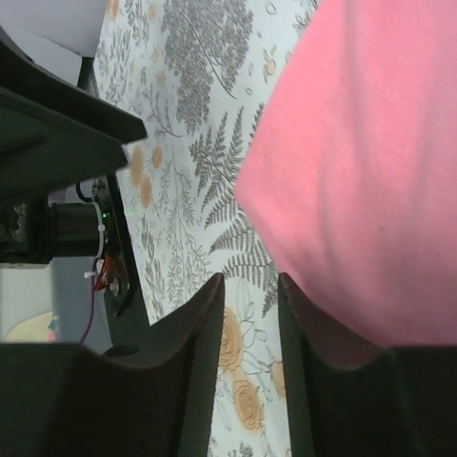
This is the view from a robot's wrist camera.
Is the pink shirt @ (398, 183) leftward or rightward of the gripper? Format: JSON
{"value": "right"}

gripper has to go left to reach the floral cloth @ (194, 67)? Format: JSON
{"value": true}

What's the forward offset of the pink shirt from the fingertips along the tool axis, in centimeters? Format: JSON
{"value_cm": 0.8}

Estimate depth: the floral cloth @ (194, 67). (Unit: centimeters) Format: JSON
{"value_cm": 26.9}

